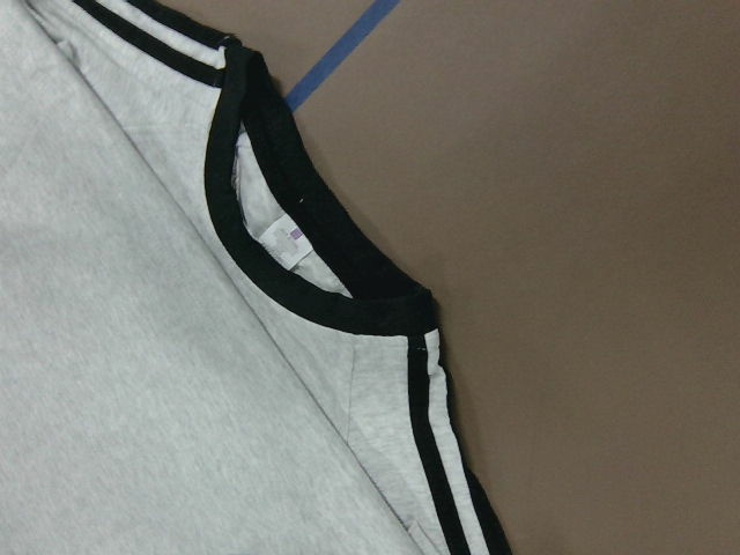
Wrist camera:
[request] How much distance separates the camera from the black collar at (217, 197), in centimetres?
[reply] 31.2 centimetres
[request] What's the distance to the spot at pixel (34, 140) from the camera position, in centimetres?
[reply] 35.3 centimetres
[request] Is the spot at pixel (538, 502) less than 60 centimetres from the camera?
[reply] yes
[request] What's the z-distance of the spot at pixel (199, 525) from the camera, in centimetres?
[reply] 33.4 centimetres
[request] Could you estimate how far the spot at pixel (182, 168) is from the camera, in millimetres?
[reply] 322 millimetres
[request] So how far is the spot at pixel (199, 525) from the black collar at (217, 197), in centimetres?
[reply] 20.4 centimetres
